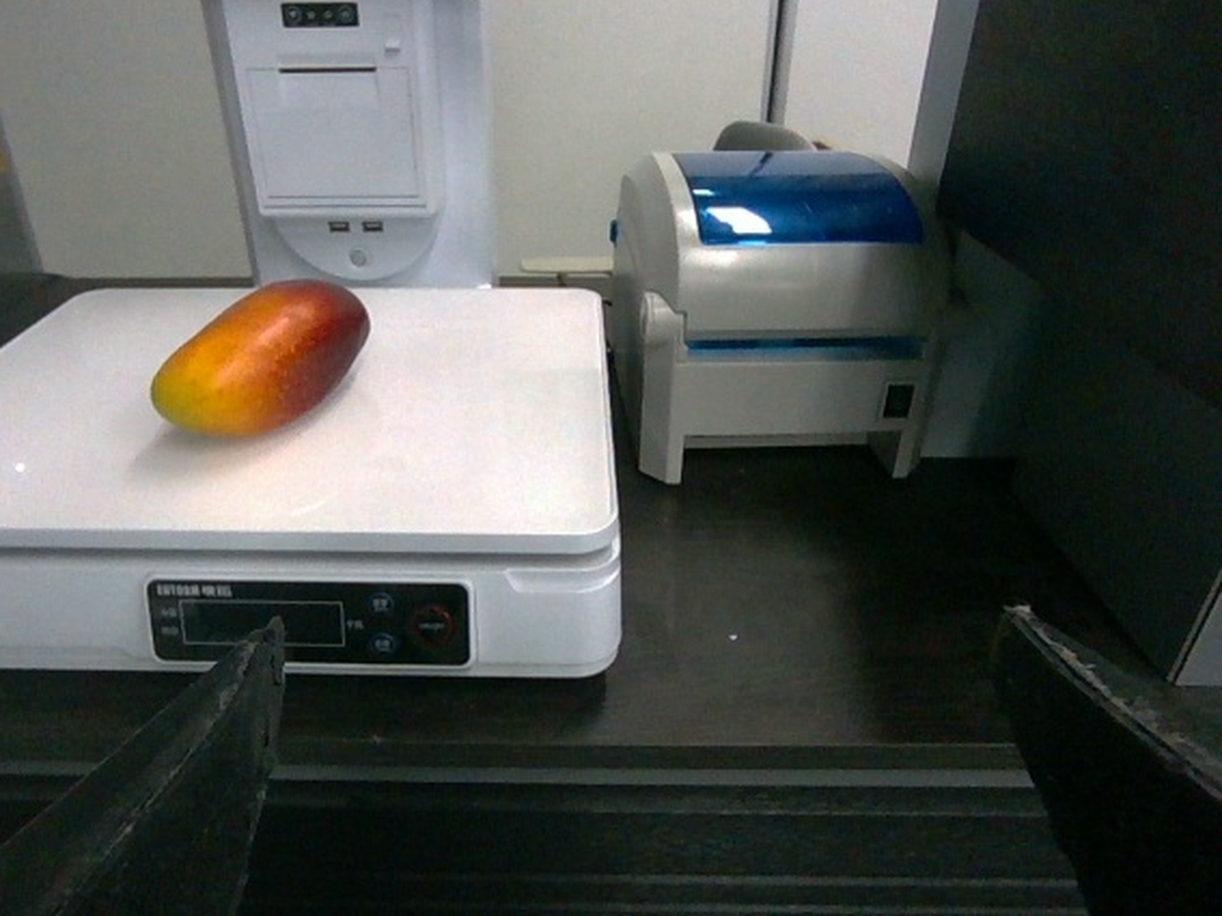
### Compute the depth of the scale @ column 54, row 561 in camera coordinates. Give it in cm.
35.4 cm.

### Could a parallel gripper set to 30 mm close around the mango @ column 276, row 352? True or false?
False.

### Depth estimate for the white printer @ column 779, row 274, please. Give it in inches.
18.6 in.

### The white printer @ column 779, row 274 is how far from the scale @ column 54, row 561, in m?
0.377 m.

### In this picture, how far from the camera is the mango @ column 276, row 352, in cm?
38.9 cm.

